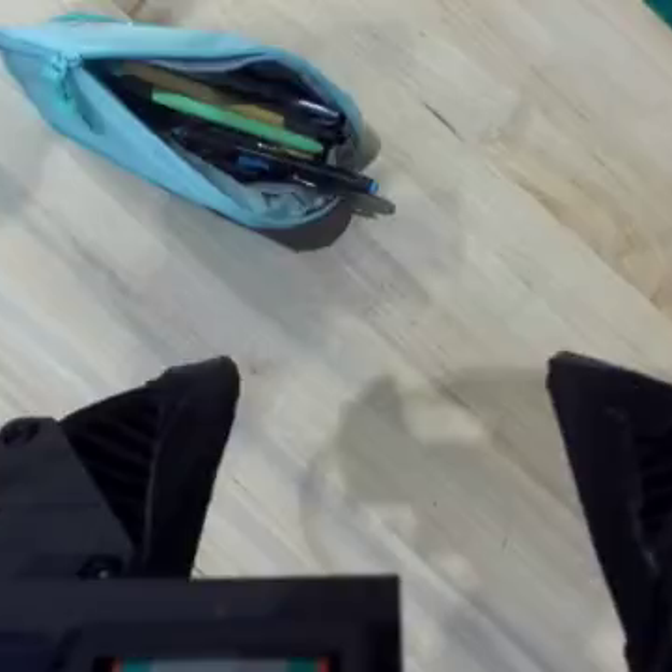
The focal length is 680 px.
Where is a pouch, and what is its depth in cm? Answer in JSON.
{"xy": [185, 127], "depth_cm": 43.5}
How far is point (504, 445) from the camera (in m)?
0.45
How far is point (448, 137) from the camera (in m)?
0.46
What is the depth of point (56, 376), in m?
0.47
